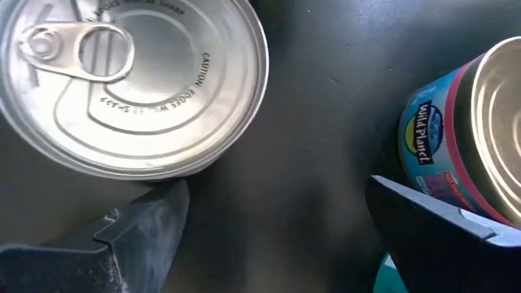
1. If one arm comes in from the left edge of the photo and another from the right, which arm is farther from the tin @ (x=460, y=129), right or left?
left
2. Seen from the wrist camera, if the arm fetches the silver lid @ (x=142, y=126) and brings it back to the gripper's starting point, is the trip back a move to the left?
no
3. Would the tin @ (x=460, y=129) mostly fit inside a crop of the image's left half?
no
